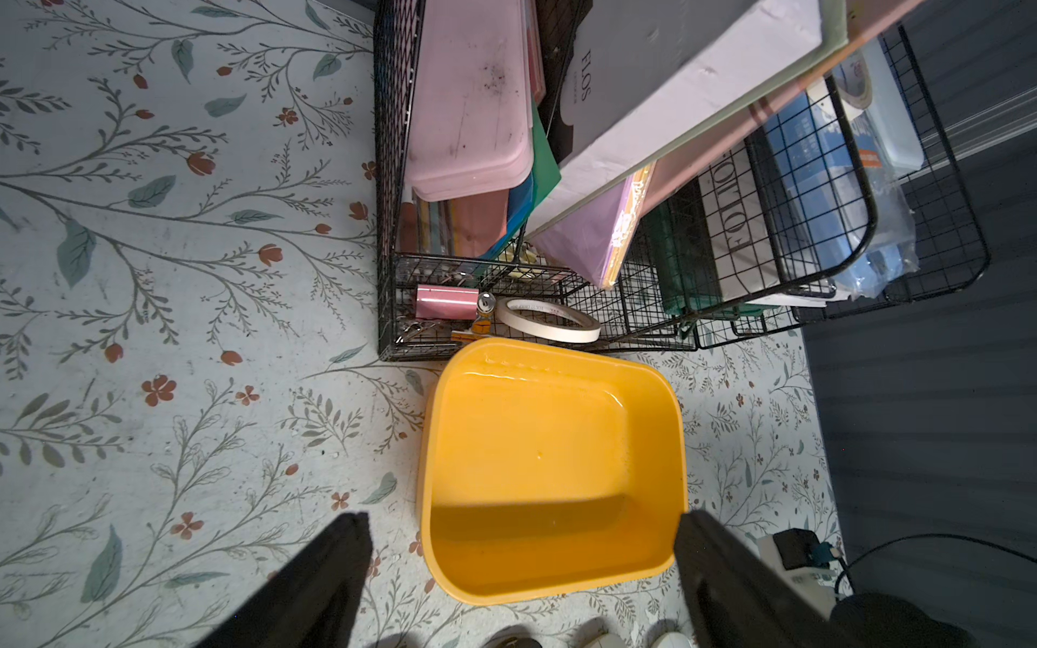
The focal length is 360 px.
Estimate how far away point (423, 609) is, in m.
0.271
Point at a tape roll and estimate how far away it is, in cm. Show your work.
Location: (581, 333)
Endpoints: (495, 309), (600, 332)
Size in pixels = sqrt((600 - 495)^2 + (332 - 309)^2) = 107 px
Physical size ≈ 8.6 cm
Distance from the camera = focal length * physical size / size in pixels = 360 * 8.6 / 107 = 28.9 cm
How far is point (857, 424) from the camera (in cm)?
62.6
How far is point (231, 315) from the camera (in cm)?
25.4
